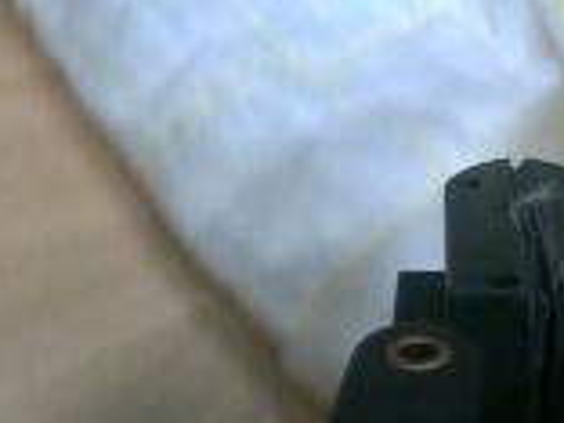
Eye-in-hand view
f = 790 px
- I'd like the distance from the camera to the cloth at (291,77).
a) 17.0 cm
b) 31.6 cm
c) 58.9 cm
d) 9.1 cm
- a)
- Pixel (518,225) — depth?
a) 5.8 cm
b) 9.2 cm
- b)
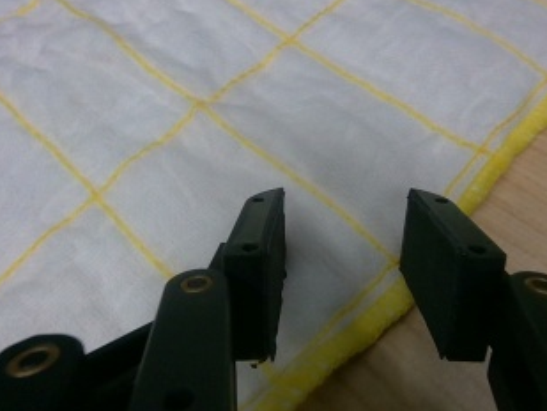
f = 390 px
- I'd like the distance from the camera to the cloth at (153,91).
a) 1.8 cm
b) 7.3 cm
c) 3.6 cm
d) 14.4 cm
- d)
- Pixel (462,101) — depth?
a) 13.3 cm
b) 7.8 cm
- a)
